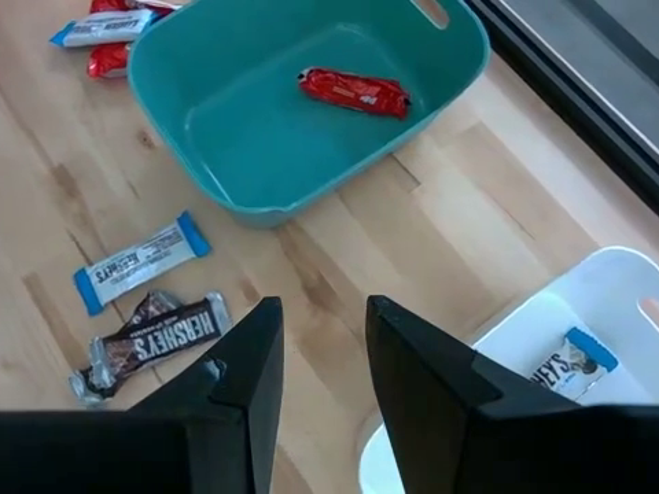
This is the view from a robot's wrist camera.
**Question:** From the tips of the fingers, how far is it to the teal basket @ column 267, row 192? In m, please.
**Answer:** My estimate: 0.226 meters.

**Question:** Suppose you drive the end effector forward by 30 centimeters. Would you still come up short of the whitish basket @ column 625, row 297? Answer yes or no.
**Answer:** No.

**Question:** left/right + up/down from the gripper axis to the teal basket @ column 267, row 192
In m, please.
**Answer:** Aligning the claw with the teal basket @ column 267, row 192 in gripper coordinates takes 0.030 meters to the left and 0.025 meters down.

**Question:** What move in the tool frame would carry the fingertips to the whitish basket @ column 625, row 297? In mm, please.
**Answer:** Move 177 millimeters to the right, 61 millimeters down and 129 millimeters forward.

